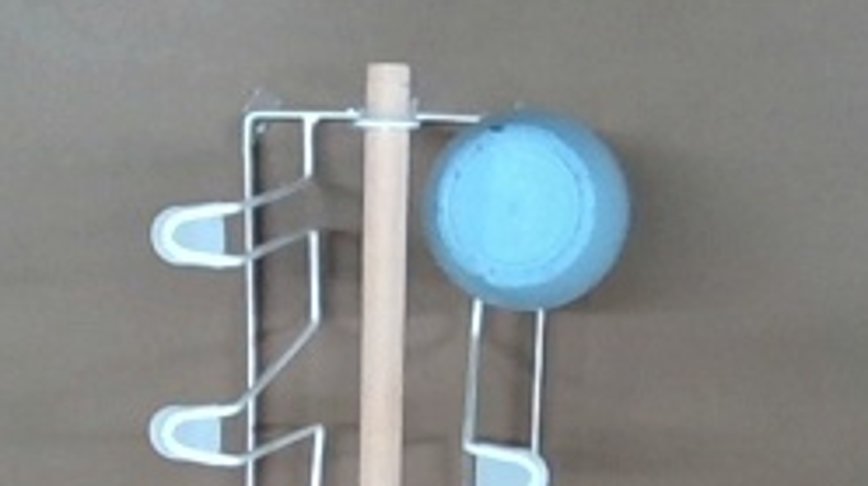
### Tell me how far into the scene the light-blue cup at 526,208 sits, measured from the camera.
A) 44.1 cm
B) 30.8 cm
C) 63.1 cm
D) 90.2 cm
A

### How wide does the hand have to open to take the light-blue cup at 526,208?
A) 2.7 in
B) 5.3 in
A

